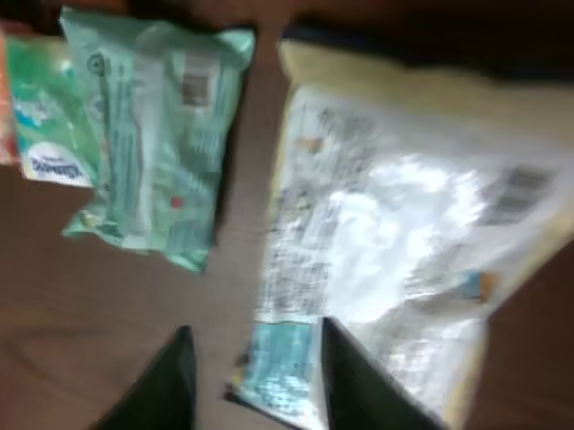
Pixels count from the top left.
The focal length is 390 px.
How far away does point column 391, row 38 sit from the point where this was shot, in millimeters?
About 173 millimeters

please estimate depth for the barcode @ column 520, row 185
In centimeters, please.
About 15.3 centimeters

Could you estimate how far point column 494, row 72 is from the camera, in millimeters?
About 172 millimeters

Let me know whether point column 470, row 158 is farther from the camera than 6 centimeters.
Yes

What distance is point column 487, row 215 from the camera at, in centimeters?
About 16.0 centimeters

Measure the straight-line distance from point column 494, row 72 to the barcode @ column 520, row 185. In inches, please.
About 2.1 inches

